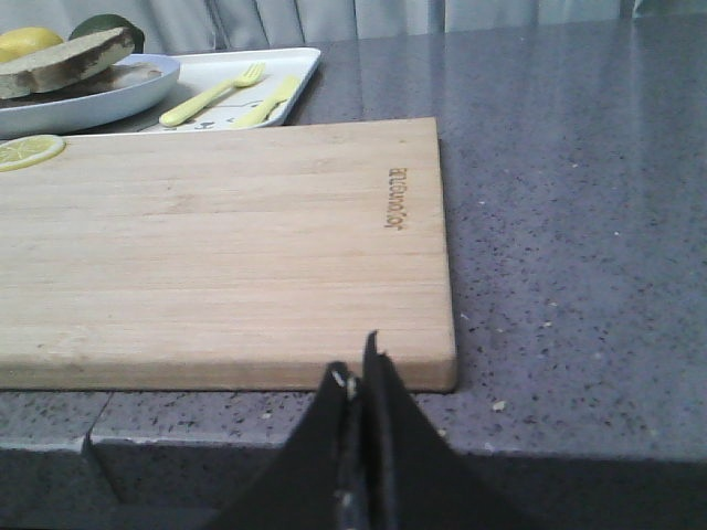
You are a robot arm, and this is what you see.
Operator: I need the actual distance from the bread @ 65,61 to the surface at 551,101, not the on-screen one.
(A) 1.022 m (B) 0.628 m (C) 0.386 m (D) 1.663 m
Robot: (C) 0.386 m
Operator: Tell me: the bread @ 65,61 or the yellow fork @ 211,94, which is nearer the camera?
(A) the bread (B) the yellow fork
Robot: (A) the bread
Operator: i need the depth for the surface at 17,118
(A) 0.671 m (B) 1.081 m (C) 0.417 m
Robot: (C) 0.417 m
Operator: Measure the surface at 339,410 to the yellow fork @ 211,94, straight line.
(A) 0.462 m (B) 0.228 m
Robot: (A) 0.462 m
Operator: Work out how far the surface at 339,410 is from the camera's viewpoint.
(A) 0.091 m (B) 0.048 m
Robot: (A) 0.091 m
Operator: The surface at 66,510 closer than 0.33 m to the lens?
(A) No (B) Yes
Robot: (B) Yes
